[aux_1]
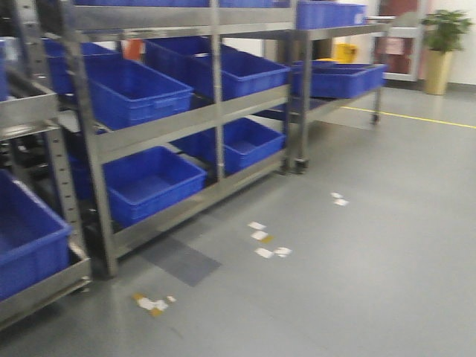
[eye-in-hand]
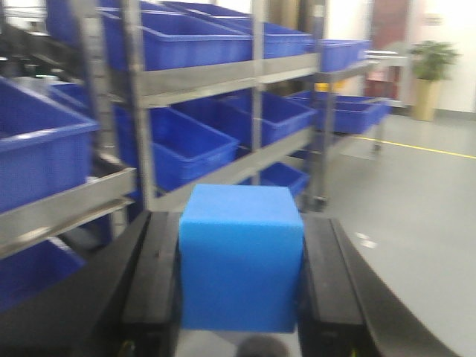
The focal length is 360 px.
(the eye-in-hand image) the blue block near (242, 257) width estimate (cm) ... 3
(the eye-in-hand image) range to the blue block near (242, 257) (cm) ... 10
